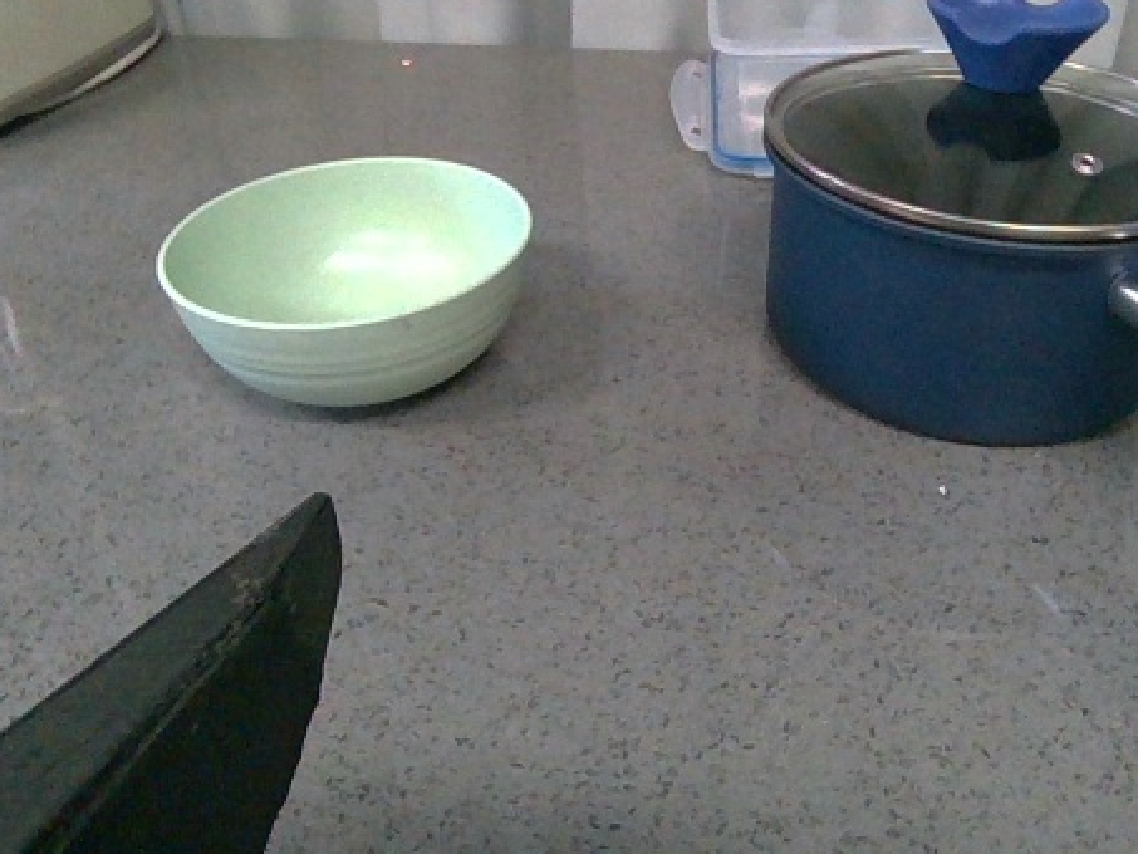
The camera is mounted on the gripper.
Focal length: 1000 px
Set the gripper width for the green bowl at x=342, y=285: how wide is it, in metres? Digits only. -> 0.121
